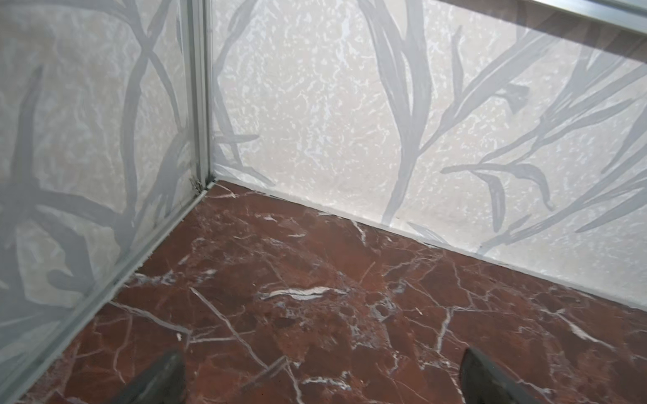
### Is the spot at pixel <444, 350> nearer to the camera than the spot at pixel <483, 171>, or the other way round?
the spot at pixel <444, 350>

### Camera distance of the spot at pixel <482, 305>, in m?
~0.453 m

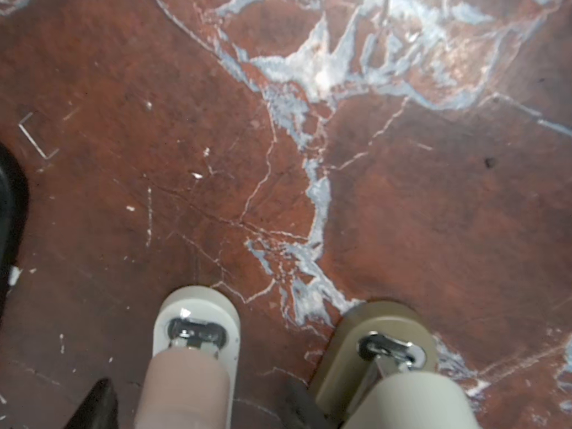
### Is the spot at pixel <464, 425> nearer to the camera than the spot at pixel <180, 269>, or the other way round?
the spot at pixel <464, 425>

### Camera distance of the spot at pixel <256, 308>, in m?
~0.123 m

